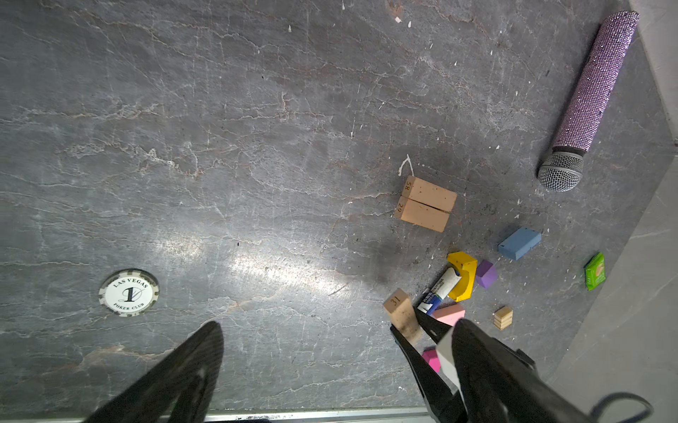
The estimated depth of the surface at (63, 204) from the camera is 17.3 cm.
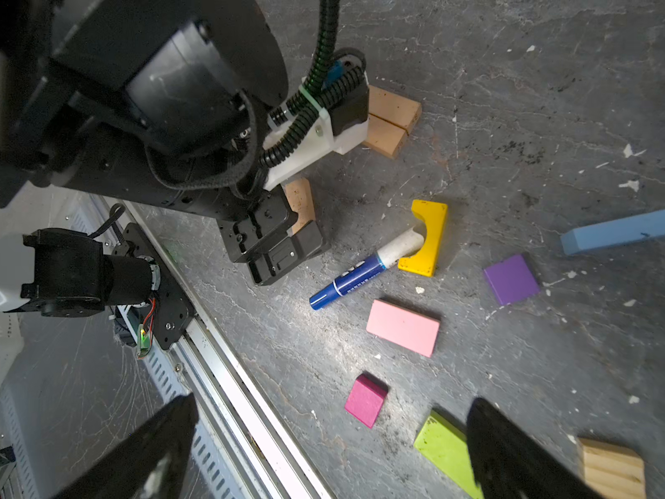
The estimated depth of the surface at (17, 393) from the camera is 54.7 cm.
